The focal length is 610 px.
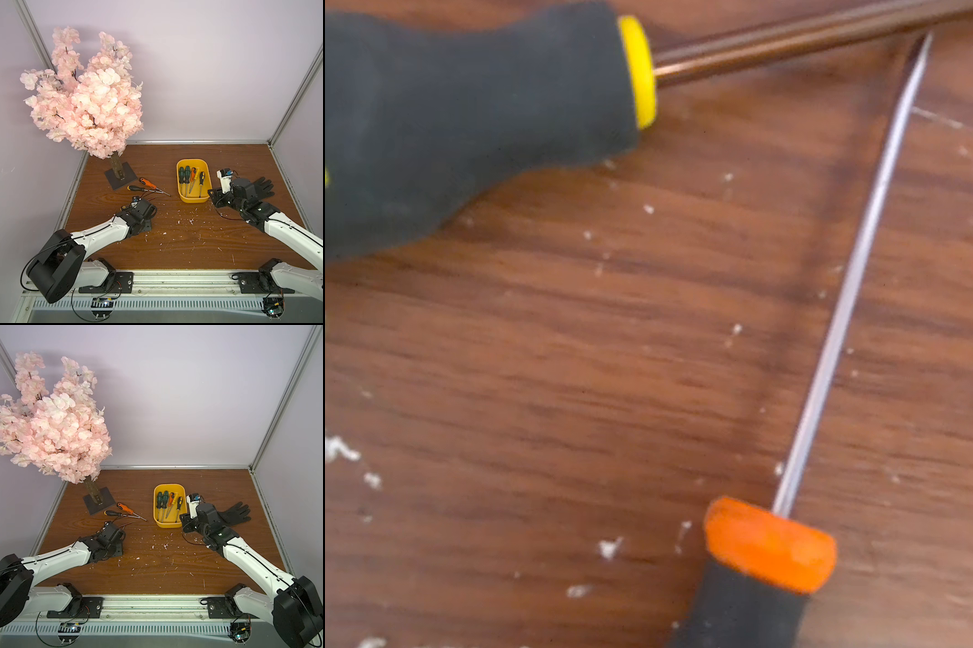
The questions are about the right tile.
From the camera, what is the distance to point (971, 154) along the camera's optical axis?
10.4cm

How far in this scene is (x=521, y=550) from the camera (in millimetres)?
92

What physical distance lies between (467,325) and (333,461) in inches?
1.10

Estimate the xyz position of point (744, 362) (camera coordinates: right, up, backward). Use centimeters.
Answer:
(1.6, -0.7, -9.8)

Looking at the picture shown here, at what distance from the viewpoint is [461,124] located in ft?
0.271

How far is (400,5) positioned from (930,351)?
0.097m

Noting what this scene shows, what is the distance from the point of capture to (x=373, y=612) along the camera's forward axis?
9.0 centimetres

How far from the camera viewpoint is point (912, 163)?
10.3cm

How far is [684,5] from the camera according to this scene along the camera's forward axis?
105mm

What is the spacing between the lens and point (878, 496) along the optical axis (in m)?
0.095

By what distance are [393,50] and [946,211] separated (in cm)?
8.3

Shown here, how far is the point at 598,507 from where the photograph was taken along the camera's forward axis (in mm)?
93

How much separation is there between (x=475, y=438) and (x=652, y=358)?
0.030 meters

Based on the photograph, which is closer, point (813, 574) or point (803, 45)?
point (813, 574)

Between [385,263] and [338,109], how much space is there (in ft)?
0.084

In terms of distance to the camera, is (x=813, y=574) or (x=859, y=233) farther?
(x=859, y=233)

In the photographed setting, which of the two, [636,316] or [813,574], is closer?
[813,574]

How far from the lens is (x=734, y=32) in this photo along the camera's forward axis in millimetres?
100

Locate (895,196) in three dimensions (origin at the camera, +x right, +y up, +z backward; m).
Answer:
(0.040, 0.018, -0.102)

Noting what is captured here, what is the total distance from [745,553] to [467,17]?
0.087 metres

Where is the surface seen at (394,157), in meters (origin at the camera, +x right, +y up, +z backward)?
(-0.031, 0.018, -0.080)
